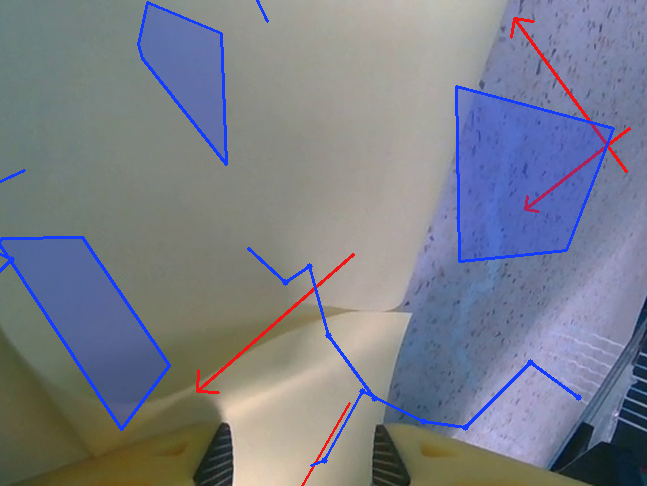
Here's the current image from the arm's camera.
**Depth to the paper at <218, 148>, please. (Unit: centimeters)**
7.5

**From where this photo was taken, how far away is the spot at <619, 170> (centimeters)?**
26.5

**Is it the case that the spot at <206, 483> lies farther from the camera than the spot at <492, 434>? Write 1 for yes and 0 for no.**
0

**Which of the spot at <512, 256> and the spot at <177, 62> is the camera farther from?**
spot at <512, 256>

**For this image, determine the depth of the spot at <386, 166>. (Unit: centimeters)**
10.7

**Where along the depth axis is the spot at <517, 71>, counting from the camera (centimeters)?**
13.9

